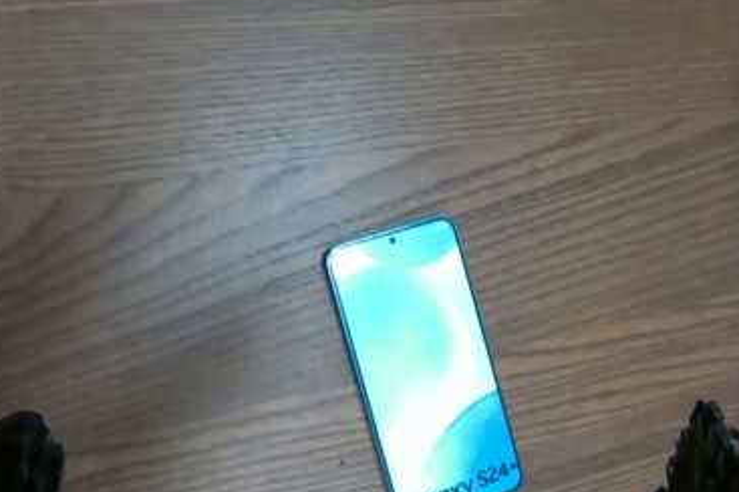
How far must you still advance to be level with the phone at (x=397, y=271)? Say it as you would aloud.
twenty-three centimetres
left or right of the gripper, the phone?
right
